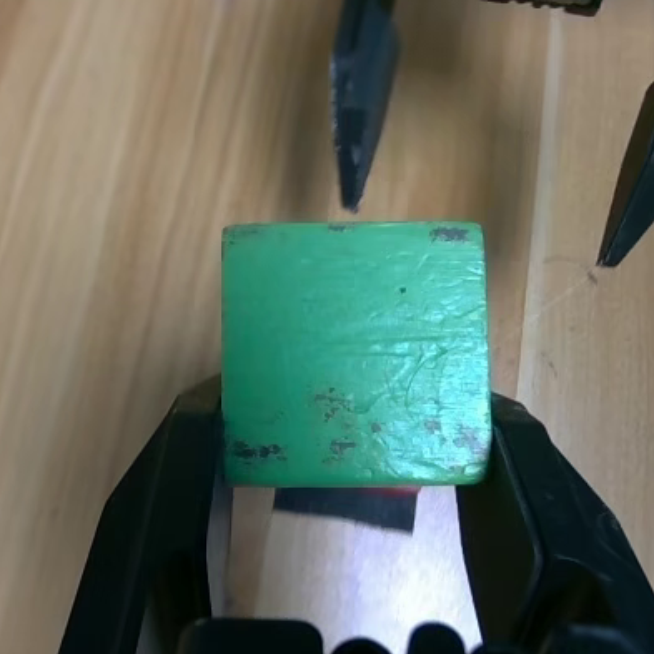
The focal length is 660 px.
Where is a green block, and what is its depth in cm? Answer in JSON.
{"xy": [358, 355], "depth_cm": 9.3}
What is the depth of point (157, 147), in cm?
25.8
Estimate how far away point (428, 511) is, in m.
0.231
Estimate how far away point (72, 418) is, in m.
0.231
